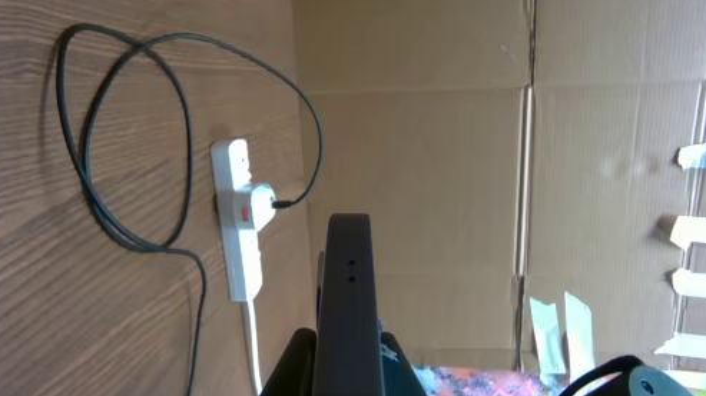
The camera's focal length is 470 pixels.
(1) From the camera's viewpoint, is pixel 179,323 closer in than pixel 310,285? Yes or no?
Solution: yes
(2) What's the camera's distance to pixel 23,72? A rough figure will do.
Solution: about 29 cm
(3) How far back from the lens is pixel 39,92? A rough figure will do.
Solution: about 30 cm
